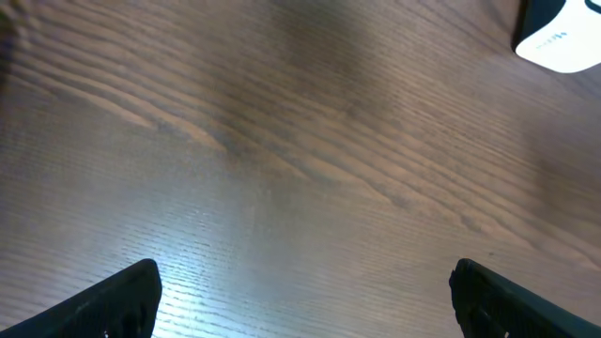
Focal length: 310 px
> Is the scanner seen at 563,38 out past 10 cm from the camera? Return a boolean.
true
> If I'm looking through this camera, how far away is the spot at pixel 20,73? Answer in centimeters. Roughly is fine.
23 cm, roughly.
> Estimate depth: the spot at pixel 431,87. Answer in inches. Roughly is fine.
I'd say 12 in.
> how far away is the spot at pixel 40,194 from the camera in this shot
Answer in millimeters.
It's roughly 228 mm from the lens.
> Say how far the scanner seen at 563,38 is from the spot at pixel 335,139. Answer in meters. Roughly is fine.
0.24 m or so.
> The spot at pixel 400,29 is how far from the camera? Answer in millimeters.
300 mm from the camera.
